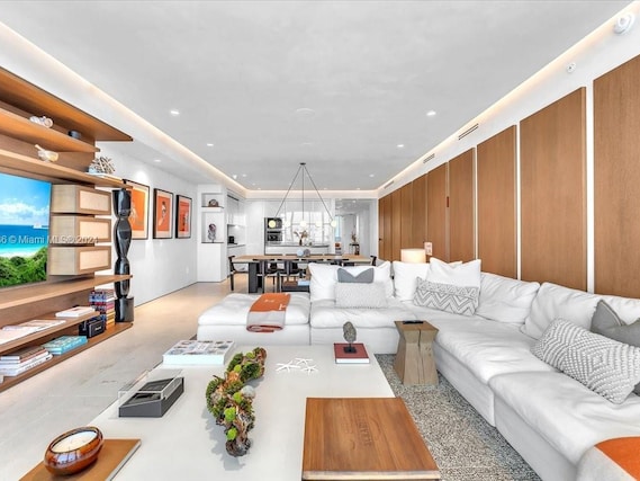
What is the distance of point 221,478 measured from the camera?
3.28ft

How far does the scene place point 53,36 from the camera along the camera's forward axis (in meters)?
2.37

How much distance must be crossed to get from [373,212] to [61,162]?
899 centimetres

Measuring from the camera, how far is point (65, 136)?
3013mm

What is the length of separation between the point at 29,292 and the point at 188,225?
4.78 meters

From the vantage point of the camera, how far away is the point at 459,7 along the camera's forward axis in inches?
82.3

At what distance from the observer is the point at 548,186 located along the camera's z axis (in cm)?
303

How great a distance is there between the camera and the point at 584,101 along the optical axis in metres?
2.65

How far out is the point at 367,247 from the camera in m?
13.0

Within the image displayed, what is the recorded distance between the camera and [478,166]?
4.27 metres

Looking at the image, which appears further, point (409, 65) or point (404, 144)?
point (404, 144)

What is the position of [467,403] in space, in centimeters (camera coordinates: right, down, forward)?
(108, 119, 231)

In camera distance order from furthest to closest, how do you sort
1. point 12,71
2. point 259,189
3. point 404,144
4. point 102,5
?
point 259,189, point 404,144, point 12,71, point 102,5

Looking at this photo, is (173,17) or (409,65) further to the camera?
(409,65)

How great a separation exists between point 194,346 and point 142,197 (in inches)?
171

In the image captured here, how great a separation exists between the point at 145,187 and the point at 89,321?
272 cm

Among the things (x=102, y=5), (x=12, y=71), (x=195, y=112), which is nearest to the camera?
(x=102, y=5)

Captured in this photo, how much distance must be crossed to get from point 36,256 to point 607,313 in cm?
468

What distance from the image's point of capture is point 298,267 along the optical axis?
23.2 feet

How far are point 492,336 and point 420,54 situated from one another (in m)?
2.36

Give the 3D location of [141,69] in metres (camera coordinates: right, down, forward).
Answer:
(-1.63, -1.56, 2.83)

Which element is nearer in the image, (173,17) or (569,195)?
(173,17)

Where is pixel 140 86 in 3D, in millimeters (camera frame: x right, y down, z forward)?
(-1824, -1561, 3147)
